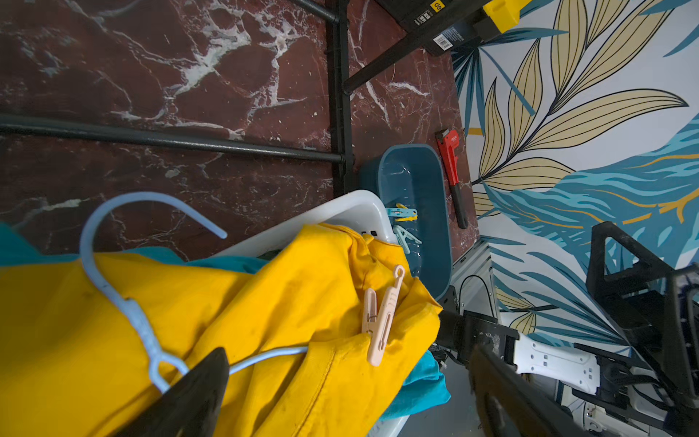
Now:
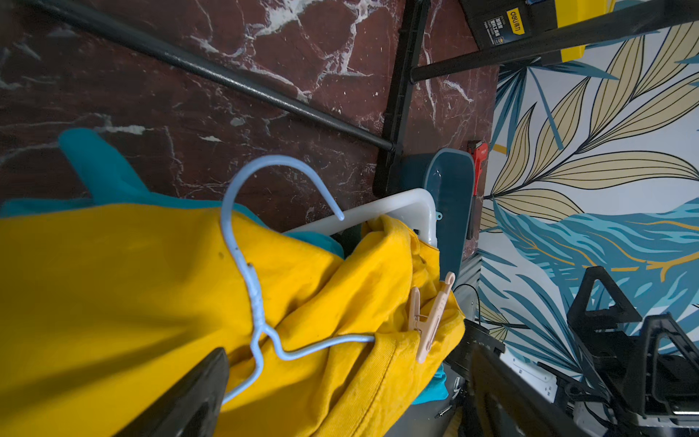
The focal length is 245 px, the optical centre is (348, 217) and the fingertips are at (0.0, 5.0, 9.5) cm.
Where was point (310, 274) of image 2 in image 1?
[205, 296]
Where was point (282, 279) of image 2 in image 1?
[172, 306]
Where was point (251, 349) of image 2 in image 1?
[151, 379]
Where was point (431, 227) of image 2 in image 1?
[385, 225]
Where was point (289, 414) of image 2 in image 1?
out of view
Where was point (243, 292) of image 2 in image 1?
[126, 326]
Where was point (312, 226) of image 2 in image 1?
[229, 250]
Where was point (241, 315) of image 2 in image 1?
[131, 348]
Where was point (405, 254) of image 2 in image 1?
[331, 256]
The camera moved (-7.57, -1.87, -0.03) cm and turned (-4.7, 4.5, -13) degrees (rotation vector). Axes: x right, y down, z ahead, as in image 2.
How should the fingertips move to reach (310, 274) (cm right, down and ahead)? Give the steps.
Same point in image 1: (205, 296)
Lens distortion: small
Without the rotation = (205, 296) rotated by (4.7, -4.5, 13) degrees = (168, 241)
Parallax in x = 168 − 310 = -142 px
Pixels from centre = 168 − 348 = -180 px
Depth = (focal length × move right − pixels from centre × move ahead) / parallax = (245 × (-7.57) − (-180) × (-0.03)) / (-142) = (-1854.65 − 5.4) / (-142) = -1860.05 / (-142) = 13.1 cm
Right of the camera ≈ -2.1 cm
Down from the camera ≈ 2.9 cm
Offset = (right, down, depth) − fingertips = (-2.1, 2.9, 13.1) − (0.0, 5.0, 9.5) = (-2.1, -2.1, 3.6) cm
Between the fingers? no
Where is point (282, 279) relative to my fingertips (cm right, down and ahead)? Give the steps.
Same point in image 1: (172, 306)
Lens distortion: small
Without the rotation = (172, 306) rotated by (4.7, -4.5, 13) degrees = (131, 244)
Parallax in x = 131 − 282 = -151 px
Pixels from centre = 131 − 348 = -217 px
Depth = (focal length × move right − pixels from centre × move ahead) / parallax = (245 × (-7.57) − (-217) × (-0.03)) / (-151) = (-1854.65 − 6.51) / (-151) = -1861.16 / (-151) = 12.3 cm
Right of the camera ≈ -3.3 cm
Down from the camera ≈ 2.9 cm
Offset = (right, down, depth) − fingertips = (-3.3, 2.9, 12.3) − (0.0, 5.0, 9.5) = (-3.3, -2.1, 2.8) cm
Between the fingers? no
